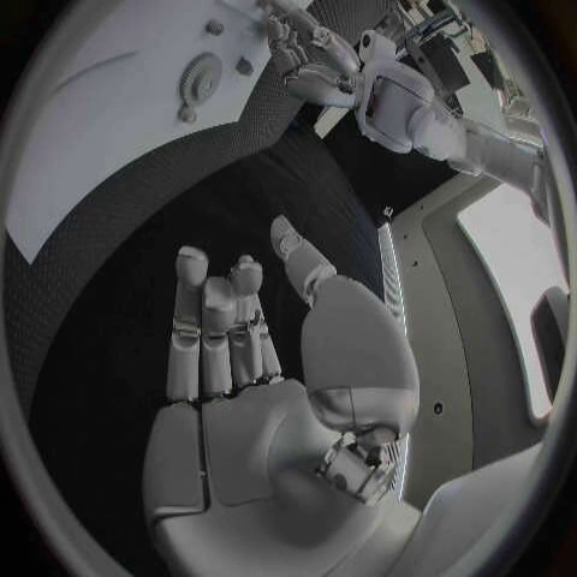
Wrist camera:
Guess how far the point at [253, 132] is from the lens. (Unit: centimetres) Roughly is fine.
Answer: Around 37 cm
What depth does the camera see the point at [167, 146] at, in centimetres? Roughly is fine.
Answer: Around 16 cm
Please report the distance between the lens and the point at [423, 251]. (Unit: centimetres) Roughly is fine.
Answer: Around 179 cm
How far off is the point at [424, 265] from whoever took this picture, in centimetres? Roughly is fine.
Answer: Around 170 cm
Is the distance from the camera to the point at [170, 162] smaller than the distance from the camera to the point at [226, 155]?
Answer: Yes
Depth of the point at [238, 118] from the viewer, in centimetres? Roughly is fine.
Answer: Around 26 cm
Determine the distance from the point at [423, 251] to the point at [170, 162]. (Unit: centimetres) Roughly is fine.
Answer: Around 272 cm
